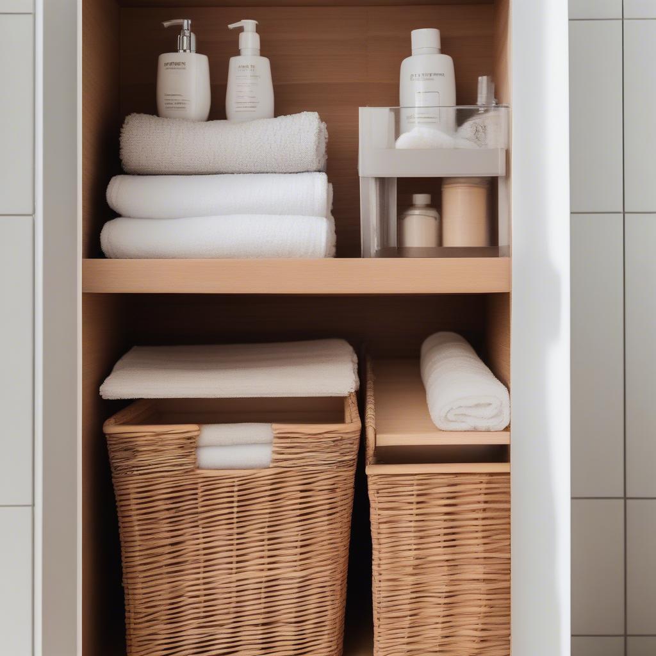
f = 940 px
The photo places the white shampoo bottle at x=428, y=85 at a depth of 1.60 m.
The photo places the clear acrylic organizer at x=425, y=160 at a depth of 1.51 m.
The straight-line distance between the clear acrylic organizer at x=425, y=160 and the textured gray towel at x=223, y=145 is 0.33 m.
